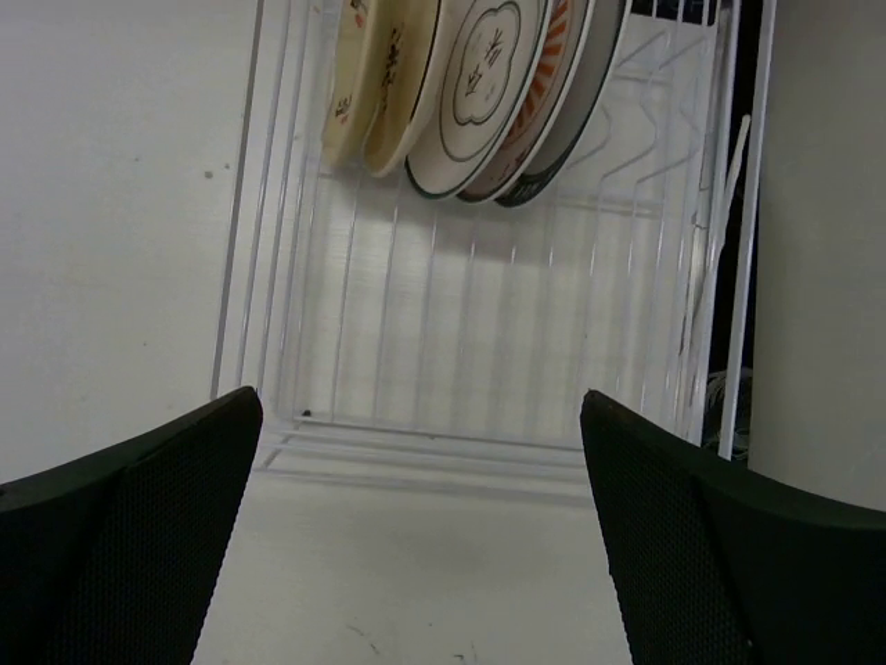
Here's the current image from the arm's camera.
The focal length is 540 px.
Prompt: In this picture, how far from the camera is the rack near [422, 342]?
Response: 42.6cm

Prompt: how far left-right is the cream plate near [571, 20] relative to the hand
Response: right 6.8cm

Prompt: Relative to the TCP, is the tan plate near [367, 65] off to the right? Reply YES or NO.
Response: NO

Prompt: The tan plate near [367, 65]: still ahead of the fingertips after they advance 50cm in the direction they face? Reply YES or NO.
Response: NO

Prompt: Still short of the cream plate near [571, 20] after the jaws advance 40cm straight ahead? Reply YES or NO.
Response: NO

